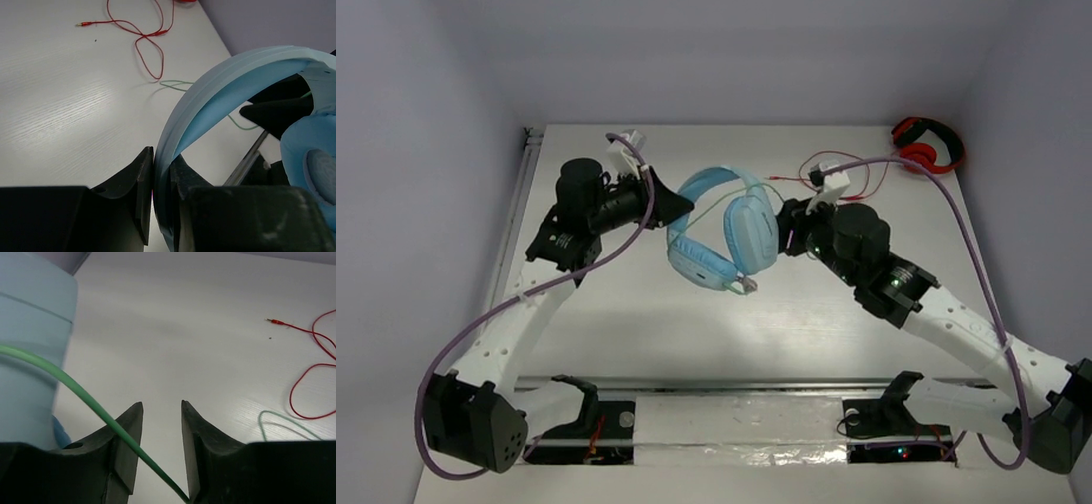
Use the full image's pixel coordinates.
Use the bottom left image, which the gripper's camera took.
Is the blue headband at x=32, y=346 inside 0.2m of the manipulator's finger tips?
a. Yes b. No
a.
